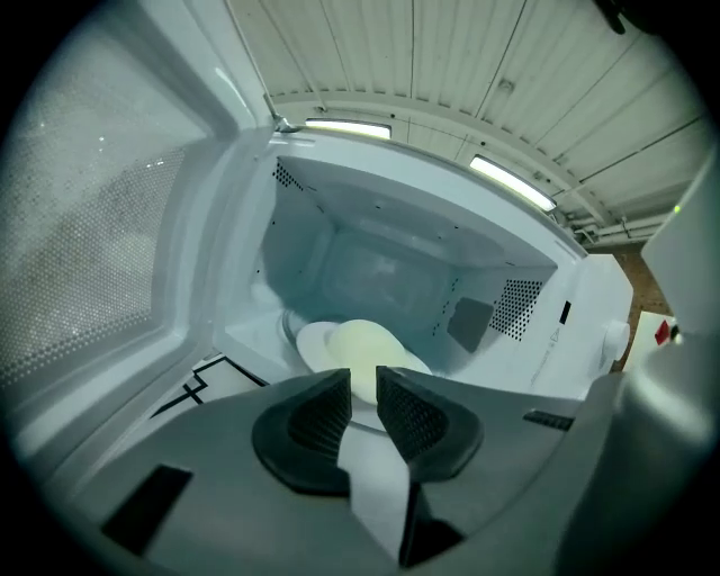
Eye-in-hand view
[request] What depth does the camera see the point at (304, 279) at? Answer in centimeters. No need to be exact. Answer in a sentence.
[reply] Relative to the camera, the point at (304, 279) sits at a depth of 34 cm.
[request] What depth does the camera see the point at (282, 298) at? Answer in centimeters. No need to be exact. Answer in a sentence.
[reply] Relative to the camera, the point at (282, 298) sits at a depth of 25 cm.
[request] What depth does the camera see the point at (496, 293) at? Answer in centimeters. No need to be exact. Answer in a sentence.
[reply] Relative to the camera, the point at (496, 293) sits at a depth of 19 cm.
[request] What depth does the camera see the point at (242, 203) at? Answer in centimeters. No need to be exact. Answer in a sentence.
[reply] Relative to the camera, the point at (242, 203) sits at a depth of 12 cm.
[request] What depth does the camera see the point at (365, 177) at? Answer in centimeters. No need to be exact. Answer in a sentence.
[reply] Relative to the camera, the point at (365, 177) sits at a depth of 12 cm.
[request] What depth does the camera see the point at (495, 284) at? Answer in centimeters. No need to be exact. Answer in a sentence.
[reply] Relative to the camera, the point at (495, 284) sits at a depth of 20 cm.
